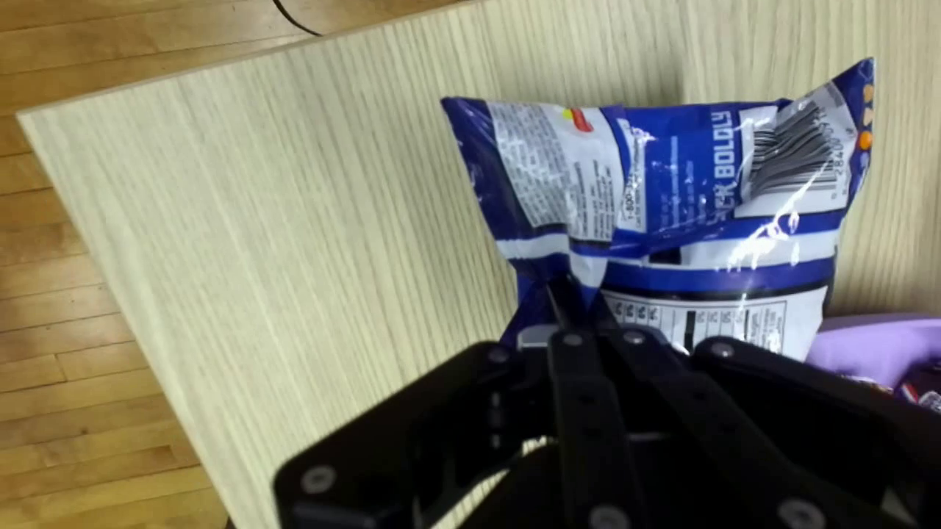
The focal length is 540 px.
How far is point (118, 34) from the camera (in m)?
0.823
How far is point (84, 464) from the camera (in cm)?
105.6
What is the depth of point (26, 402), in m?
0.997
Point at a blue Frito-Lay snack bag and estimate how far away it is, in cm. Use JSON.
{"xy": [671, 203], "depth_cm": 15.2}
